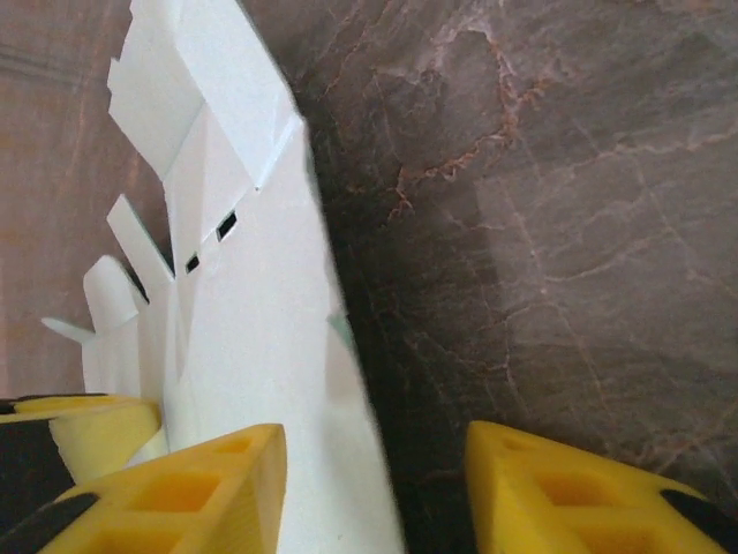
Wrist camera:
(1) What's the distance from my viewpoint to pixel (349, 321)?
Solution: 4.9 in
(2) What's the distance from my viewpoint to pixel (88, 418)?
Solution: 7.1 in
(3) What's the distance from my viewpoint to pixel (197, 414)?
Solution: 7.5 in
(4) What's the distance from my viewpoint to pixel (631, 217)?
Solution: 3.0 in
